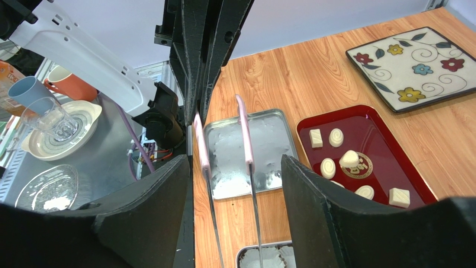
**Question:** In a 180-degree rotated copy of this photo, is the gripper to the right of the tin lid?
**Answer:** Yes

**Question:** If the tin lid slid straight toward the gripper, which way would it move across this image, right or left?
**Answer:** Left

